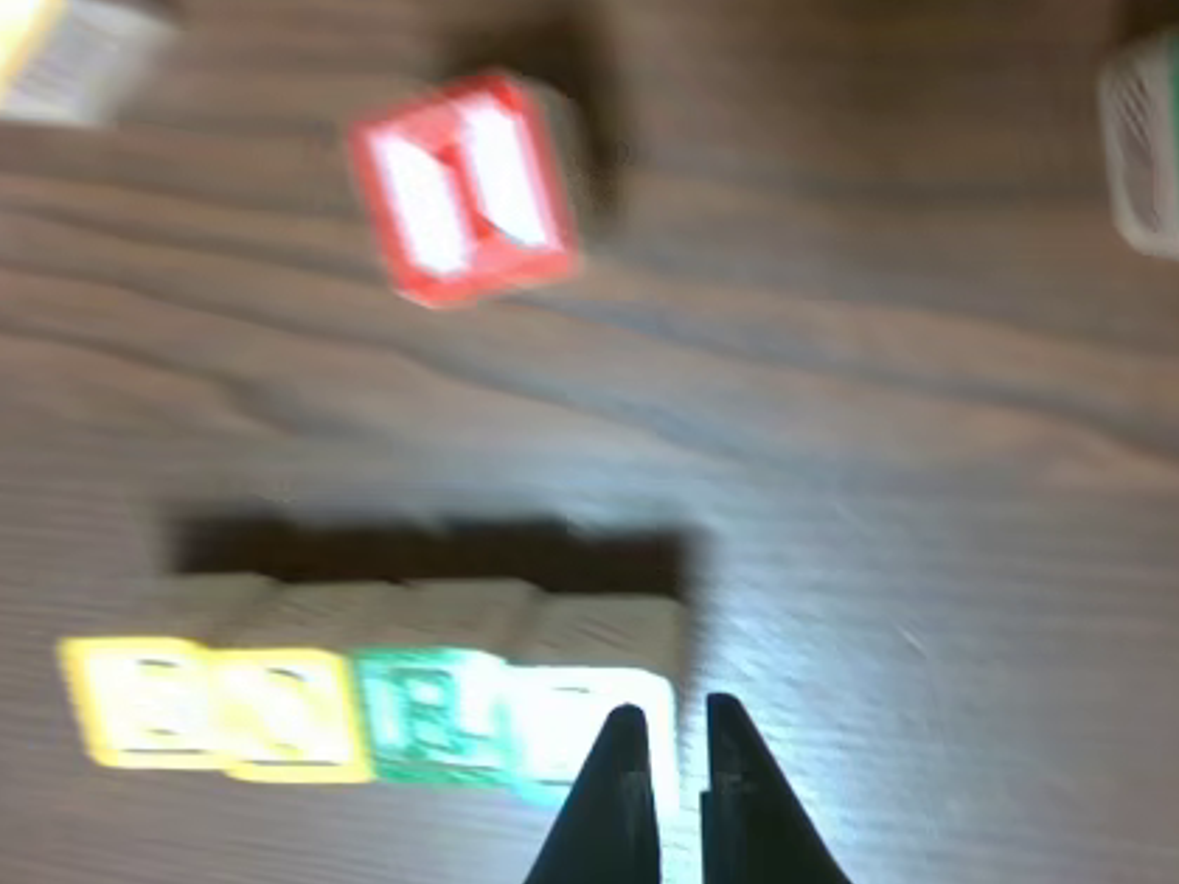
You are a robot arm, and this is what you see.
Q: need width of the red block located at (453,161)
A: Maybe 3.2 centimeters.
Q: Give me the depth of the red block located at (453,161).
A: Close to 14.3 centimeters.
